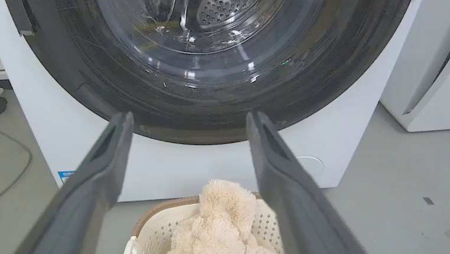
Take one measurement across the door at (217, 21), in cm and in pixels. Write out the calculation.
True size ≈ 46.2 cm
Opposite edges: (30, 21), (400, 21)
Size in pixels = 400 − 30 = 370 px
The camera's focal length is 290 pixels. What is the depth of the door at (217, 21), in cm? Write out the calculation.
Distance = focal length × true size ÷ size in pixels = 290 × 46.2 ÷ 370 = 36.2 cm
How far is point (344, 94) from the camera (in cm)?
48.2
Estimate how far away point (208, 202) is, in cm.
46.3
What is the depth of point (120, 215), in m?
0.63
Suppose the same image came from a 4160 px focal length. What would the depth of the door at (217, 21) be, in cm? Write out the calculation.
Distance = focal length × true size ÷ size in pixels = 4160 × 46.2 ÷ 370 = 519.4 cm
